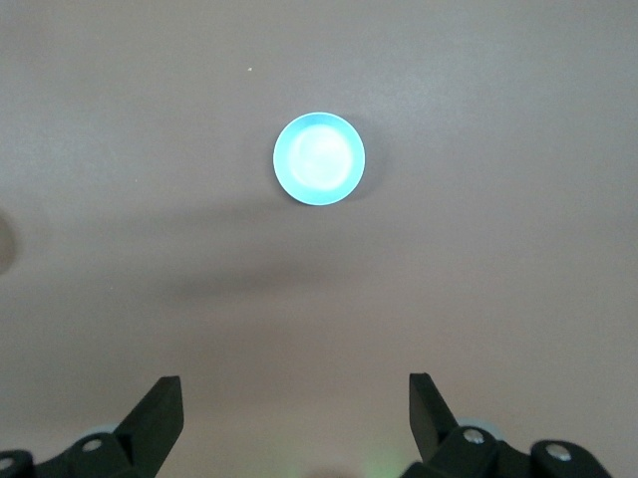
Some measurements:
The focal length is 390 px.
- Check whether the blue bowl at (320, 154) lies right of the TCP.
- Yes.
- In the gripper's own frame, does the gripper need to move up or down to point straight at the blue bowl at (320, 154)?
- Up.
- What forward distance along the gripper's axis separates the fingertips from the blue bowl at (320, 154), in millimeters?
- Approx. 397 millimeters.
